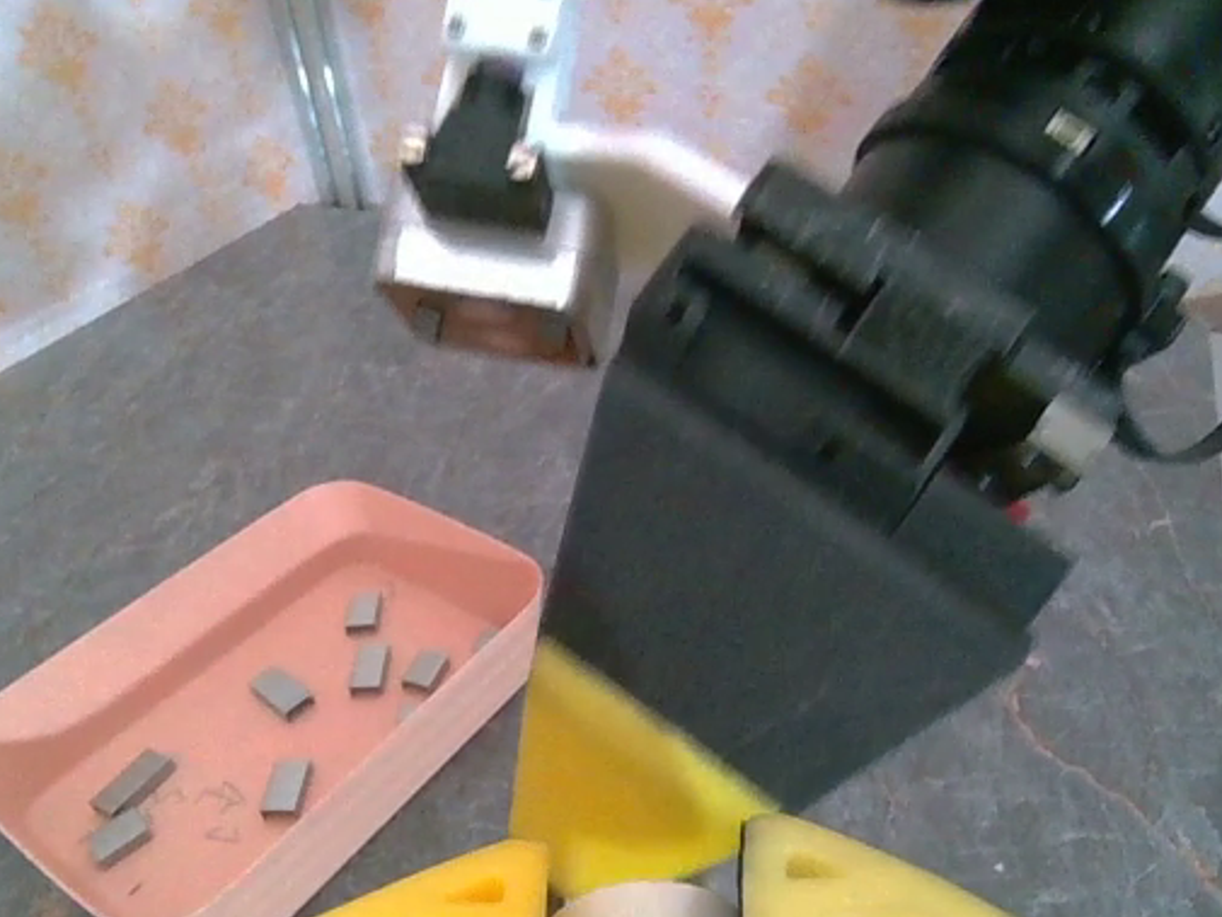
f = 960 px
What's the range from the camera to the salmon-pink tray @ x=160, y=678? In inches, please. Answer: Approx. 14.7 in.
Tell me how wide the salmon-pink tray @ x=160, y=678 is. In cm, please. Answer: Approx. 18.3 cm.
